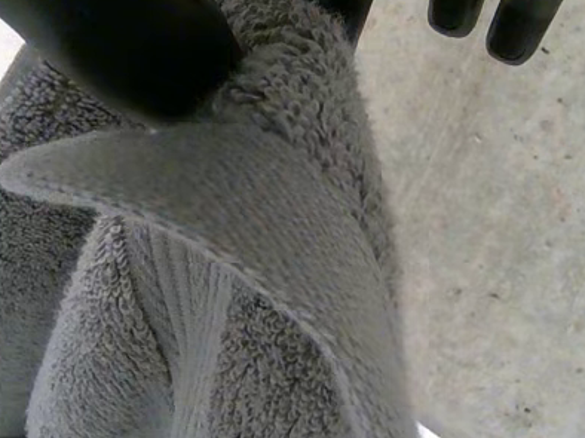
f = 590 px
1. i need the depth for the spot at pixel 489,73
I'd estimate 0.639 m.
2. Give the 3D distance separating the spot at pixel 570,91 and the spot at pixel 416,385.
Approximately 0.359 m.
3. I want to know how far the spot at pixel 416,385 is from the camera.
About 0.677 m.
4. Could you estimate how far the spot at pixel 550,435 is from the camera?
0.599 m.
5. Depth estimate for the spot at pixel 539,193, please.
I'd estimate 0.608 m.
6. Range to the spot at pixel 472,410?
Estimated at 0.641 m.
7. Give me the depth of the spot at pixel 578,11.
The camera is 0.591 m from the spot at pixel 578,11.
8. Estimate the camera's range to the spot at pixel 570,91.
Around 0.593 m.
